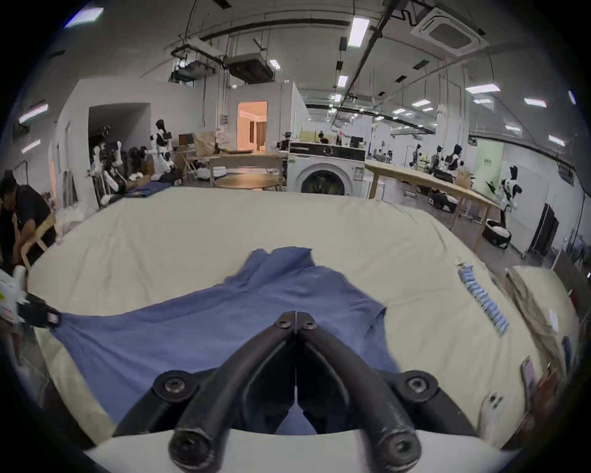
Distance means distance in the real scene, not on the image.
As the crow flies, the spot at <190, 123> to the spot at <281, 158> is 17.3 feet.
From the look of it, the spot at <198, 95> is 13.1 feet from the camera.
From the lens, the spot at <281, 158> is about 4.3 feet away.
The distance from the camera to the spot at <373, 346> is 0.7 feet.
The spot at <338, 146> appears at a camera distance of 3.7 feet.
